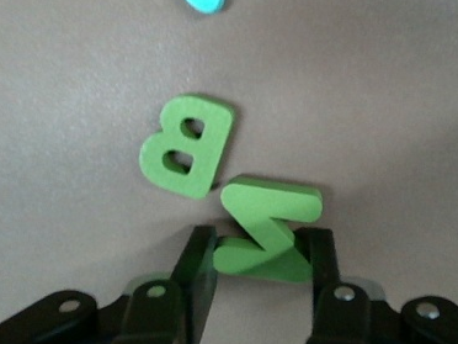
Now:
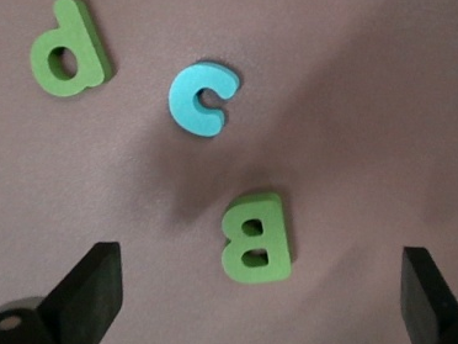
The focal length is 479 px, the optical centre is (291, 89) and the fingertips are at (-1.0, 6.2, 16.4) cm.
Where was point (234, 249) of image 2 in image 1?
[161, 141]
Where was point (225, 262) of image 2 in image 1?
[145, 151]
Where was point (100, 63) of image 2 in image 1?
out of view
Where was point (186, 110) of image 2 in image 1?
out of view
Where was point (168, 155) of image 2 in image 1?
[146, 13]
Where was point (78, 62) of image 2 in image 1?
out of view
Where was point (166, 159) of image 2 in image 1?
[143, 16]
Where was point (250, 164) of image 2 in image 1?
[225, 62]
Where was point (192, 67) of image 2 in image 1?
out of view
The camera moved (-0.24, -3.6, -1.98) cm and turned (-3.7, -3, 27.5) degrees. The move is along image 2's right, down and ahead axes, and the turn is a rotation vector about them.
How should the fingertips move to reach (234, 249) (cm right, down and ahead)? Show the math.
Same point in image 1: (161, 141)
Lens distortion: small
Corrected for the turn = (161, 141) rotated by (3.7, 3, -27.5) degrees = (218, 158)
Shift in y = 158 - 249 = -91 px
Pixels from centre = 158 - 89 = 69 px
Depth = (focal length * move down - pixels from centre * move ahead) / shift = (479 * (-3.6) - 69 * (-1.98)) / (-91) = (-1724.4 - (-136.62)) / (-91) = -1587.78 / (-91) = 17.4 cm
Right of the camera = (x - centre x) * depth / focal length = (234 - 291) * 17.4 / 479 = -2.1 cm
Down from the camera = (y - centre y) * depth / focal length = (249 - 89) * 17.4 / 479 = 5.8 cm
From the fingertips = (right, down, depth) - fingertips = (-2.1, 5.8, 17.4) - (-1.0, 6.2, 16.4) = (-1.1, -0.4, 1.0) cm
Between the fingers? maybe
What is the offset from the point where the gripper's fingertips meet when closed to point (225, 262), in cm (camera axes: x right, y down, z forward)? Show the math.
Same point in image 1: (145, 151)
Lens distortion: small
Corrected for the turn = (145, 151) rotated by (3.7, 3, -27.5) degrees = (209, 173)
Shift in y = 173 - 262 = -89 px
Pixels from centre = 173 - 89 = 84 px
Depth = (focal length * move down - pixels from centre * move ahead) / shift = (479 * (-3.6) - 84 * (-1.98)) / (-89) = (-1724.4 - (-166.32)) / (-89) = -1558.08 / (-89) = 17.5 cm
Right of the camera = (x - centre x) * depth / focal length = (225 - 291) * 17.5 / 479 = -2.4 cm
Down from the camera = (y - centre y) * depth / focal length = (262 - 89) * 17.5 / 479 = 6.3 cm
From the fingertips = (right, down, depth) - fingertips = (-2.4, 6.3, 17.5) - (-1.0, 6.2, 16.4) = (-1.4, 0.1, 1.1) cm
Between the fingers? maybe
